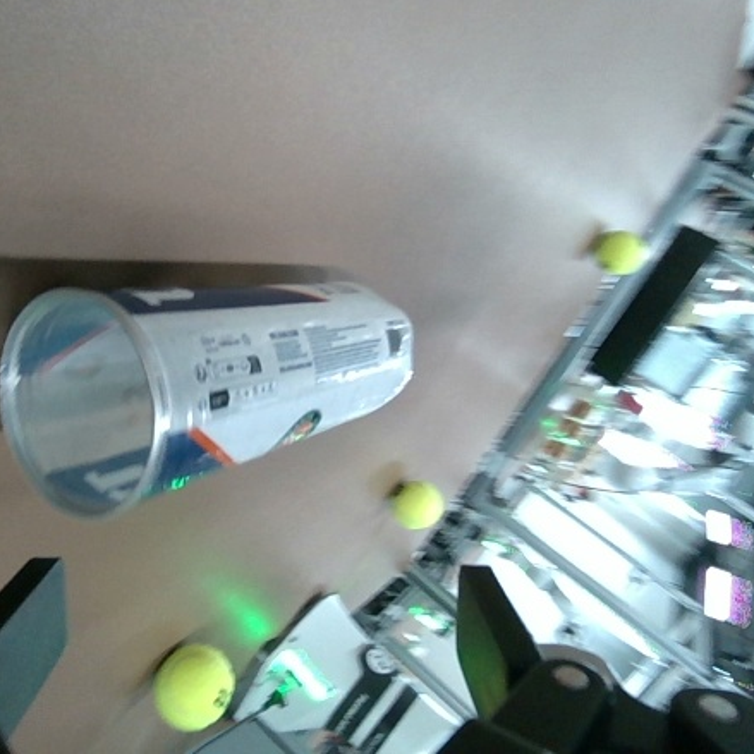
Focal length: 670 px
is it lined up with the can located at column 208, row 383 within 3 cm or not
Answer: No
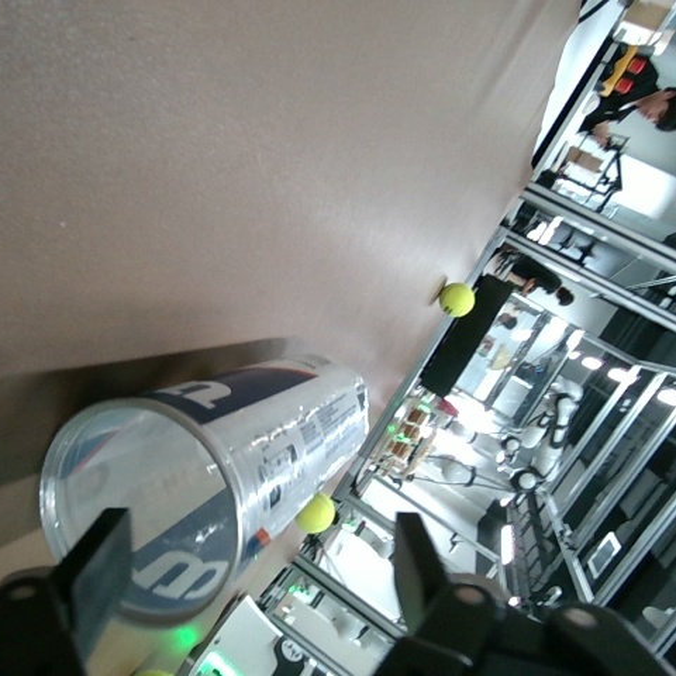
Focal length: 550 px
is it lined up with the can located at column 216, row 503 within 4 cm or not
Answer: Yes
